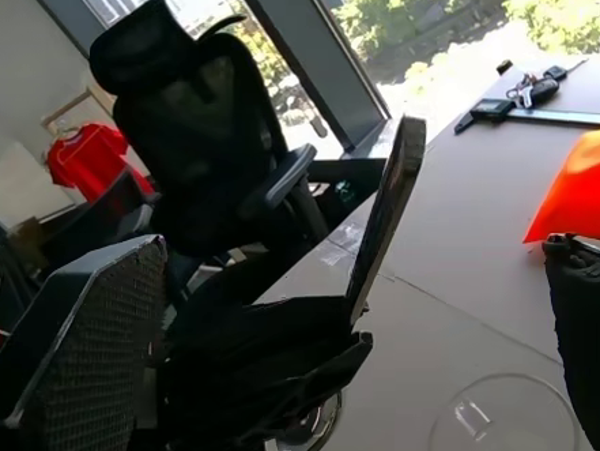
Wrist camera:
depth check: the point at x=42, y=327 vs the point at x=544, y=221, which is farther -> the point at x=544, y=221
Check if the point at x=427, y=289 is closer to camera than the point at x=498, y=301. (yes/no) -> no
Checking: how far is the point at x=67, y=274 from my camera right now in centimeters? Roughly is fine. Write numbers in words. -> eight centimetres
How far away from the viewer does the point at x=529, y=248 sit in centimeters? Roughly is fine. Write numbers in words. -> forty-nine centimetres
Estimate, in the real 3D scene, the distance from the point at x=557, y=254 to the point at x=544, y=221. (Unit: centimeters) Roughly is fine. Write numbers in words. -> forty centimetres
